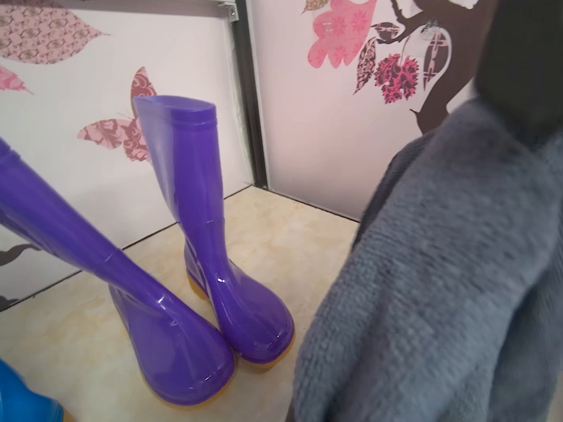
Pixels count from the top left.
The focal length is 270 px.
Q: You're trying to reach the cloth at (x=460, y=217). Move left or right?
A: From what I can see, right.
